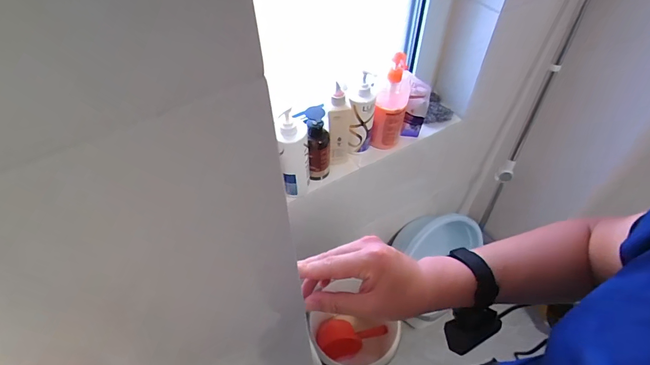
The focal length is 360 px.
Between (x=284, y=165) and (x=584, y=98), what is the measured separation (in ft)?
2.80

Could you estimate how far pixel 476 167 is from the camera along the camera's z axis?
1303mm

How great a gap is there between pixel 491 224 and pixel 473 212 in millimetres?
97

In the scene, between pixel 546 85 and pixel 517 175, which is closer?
pixel 546 85

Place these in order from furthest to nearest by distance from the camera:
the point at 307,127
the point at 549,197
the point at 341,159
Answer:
the point at 549,197, the point at 341,159, the point at 307,127

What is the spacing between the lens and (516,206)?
126.4cm

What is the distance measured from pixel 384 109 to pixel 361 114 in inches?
2.32

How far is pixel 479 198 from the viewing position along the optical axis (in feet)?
4.56

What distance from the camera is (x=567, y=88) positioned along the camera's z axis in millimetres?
990

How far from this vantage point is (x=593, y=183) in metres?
1.20

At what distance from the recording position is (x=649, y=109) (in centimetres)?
105.7

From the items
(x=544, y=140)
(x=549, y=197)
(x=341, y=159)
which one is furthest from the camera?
(x=549, y=197)

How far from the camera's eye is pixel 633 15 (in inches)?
35.04

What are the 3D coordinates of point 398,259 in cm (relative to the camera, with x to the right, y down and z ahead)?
(7.4, 7.8, 36.6)

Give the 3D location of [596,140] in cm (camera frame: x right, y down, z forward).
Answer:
(80.7, -12.4, 110.7)

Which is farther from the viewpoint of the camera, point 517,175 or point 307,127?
point 517,175

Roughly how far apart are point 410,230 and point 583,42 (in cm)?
68.3

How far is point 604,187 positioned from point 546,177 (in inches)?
7.81

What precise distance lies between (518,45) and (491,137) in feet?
1.11

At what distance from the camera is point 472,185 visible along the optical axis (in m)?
1.36

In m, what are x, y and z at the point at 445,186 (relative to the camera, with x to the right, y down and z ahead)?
(0.449, 0.015, 1.358)

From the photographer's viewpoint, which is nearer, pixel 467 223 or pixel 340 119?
pixel 340 119

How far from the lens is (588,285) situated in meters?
0.41
